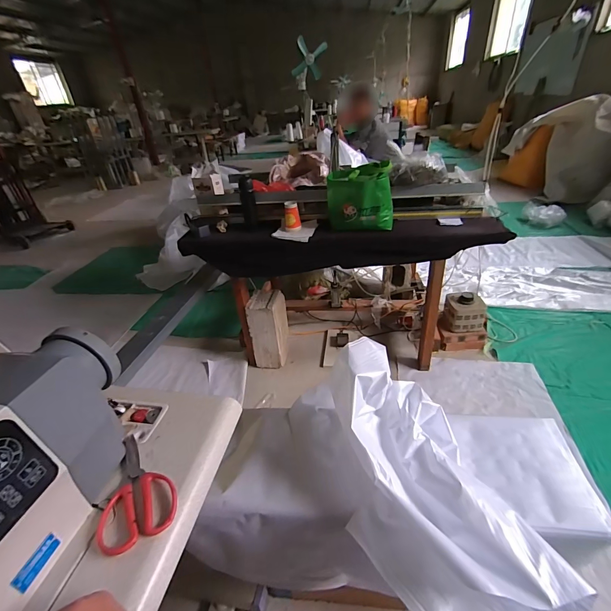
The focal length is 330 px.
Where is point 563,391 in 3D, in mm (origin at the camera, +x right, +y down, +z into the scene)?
(1217, 404, 1533)

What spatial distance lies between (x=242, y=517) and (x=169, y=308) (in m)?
1.070

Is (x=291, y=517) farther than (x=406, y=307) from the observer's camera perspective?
No

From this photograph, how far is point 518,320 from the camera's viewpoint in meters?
2.029

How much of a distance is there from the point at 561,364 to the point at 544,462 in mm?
1242

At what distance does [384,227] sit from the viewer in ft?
4.239

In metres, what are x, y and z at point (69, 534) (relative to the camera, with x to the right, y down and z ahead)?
(-0.320, 0.311, 0.442)

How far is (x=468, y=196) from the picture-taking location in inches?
53.43

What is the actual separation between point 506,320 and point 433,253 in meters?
1.070

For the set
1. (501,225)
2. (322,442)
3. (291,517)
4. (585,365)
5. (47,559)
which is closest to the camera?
(47,559)

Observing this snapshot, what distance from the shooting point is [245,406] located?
1.585 metres

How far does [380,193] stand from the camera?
47.22 inches

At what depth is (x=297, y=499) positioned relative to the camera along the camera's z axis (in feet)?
2.260

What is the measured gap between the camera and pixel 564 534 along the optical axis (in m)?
0.594

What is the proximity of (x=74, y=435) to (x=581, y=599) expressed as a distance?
2.583 ft

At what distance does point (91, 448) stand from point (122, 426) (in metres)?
0.110

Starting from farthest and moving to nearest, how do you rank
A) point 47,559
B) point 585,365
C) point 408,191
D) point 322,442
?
1. point 585,365
2. point 408,191
3. point 322,442
4. point 47,559

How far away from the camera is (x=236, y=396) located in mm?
1649

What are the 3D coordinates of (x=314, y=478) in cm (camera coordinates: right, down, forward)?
(1.9, 37.2, 69.9)

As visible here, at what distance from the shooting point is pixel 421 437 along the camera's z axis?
68.3 centimetres

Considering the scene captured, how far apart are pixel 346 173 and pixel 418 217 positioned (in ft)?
1.188

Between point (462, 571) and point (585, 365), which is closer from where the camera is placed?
point (462, 571)

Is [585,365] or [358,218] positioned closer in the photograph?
[358,218]
